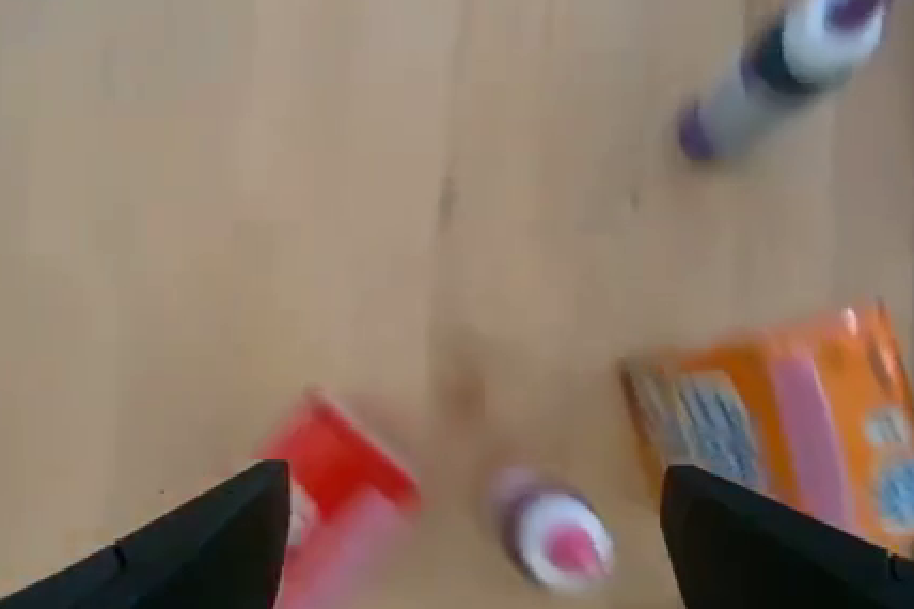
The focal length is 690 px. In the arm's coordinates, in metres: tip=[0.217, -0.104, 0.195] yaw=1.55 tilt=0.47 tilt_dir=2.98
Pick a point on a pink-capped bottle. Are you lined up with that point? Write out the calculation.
Pink-capped bottle: at (554, 541)
Spot straight below the gripper: (404, 466)
Offset right in the picture: about 0.041 m
Offset up in the picture: about -0.021 m
Picture right, in the arm's axes = (cos(yaw), sin(yaw)) = (cos(1.55), sin(1.55)) = (0.021, 1.000)
Picture up, in the arm's axes = (-sin(yaw), cos(yaw)) = (-1.000, 0.021)
Move = offset right * picture right + offset up * picture up = 0.041 * (0.021, 1.000) + (-0.021) * (-1.000, 0.021) = (0.022, 0.041) m
Target = tip + move = (0.217, -0.104) + (0.022, 0.041) = (0.239, -0.063) m
Length of the move = sqrt(0.022^2 + 0.041^2) = 0.047 m
Lined up (within 0.02 m)? 0.047 >= 0.02, so no
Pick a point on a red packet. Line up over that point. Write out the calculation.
Red packet: at (329, 518)
Spot straight below the gripper: (404, 466)
Offset right in the picture: about -0.028 m
Offset up in the picture: about -0.012 m
Picture right, in the arm's axes = (cos(yaw), sin(yaw)) = (cos(1.55), sin(1.55)) = (0.021, 1.000)
Picture up, in the arm's axes = (-sin(yaw), cos(yaw)) = (-1.000, 0.021)
Move = offset right * picture right + offset up * picture up = -0.028 * (0.021, 1.000) + (-0.012) * (-1.000, 0.021) = (0.011, -0.028) m
Target = tip + move = (0.217, -0.104) + (0.011, -0.028) = (0.228, -0.132) m
Length of the move = sqrt(0.011^2 + (-0.028)^2) = 0.030 m
Already lined up (within 0.02 m)? 0.030 >= 0.02, so no
